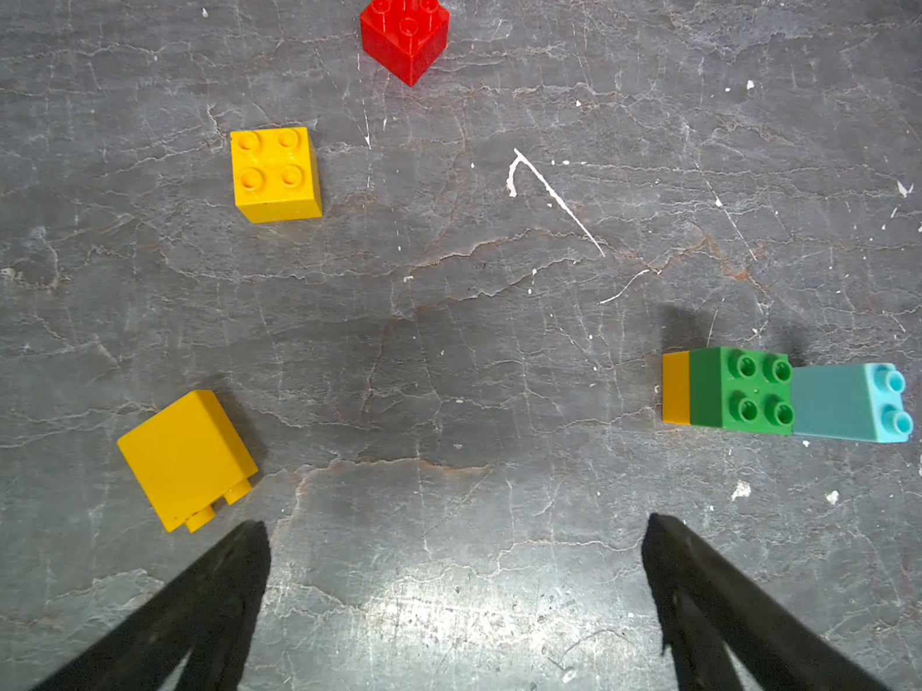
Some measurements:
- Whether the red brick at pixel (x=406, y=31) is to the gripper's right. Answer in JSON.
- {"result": false}
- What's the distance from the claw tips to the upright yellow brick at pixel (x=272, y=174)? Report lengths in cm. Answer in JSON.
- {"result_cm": 15.3}
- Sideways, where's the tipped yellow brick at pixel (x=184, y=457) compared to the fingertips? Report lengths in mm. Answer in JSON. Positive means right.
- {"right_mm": -103}
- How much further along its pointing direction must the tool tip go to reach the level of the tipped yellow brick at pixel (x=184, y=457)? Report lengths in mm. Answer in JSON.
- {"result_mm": 49}
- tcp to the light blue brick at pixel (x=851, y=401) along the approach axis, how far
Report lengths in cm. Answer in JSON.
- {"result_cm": 8.0}
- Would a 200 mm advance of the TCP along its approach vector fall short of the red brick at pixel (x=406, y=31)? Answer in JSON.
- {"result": false}
